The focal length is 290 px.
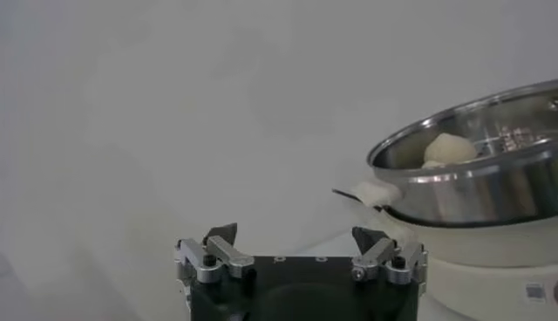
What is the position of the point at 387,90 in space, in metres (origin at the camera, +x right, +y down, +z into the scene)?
(0.250, -0.166, 0.667)

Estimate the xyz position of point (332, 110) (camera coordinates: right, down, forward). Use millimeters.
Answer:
(120, -118, 660)

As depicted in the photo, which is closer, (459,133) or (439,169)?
(439,169)

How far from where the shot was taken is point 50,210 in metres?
0.580

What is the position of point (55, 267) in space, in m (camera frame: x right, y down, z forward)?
(-0.472, 0.221, 0.595)

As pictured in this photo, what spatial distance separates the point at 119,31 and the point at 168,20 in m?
0.099

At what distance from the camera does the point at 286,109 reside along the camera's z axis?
2.111 ft

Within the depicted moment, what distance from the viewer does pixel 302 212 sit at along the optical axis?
2.268 feet

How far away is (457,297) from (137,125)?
24.48 inches

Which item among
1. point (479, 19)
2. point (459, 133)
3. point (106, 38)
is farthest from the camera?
point (479, 19)

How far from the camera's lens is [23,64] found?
0.537m

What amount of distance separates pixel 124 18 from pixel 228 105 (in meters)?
0.262

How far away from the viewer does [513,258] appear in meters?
0.299

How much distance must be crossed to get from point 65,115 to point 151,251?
330 millimetres

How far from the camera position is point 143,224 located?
0.623m

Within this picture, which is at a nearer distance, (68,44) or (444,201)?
(444,201)

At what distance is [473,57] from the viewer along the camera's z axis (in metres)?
0.669

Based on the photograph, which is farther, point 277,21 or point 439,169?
point 277,21

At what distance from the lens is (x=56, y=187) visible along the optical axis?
57.7cm

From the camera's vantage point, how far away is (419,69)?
66.5cm

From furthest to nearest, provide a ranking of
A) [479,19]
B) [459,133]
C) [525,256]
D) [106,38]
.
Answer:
[479,19]
[106,38]
[459,133]
[525,256]

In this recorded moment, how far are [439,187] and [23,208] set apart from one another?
0.741 m

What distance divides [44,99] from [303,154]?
1.757 ft
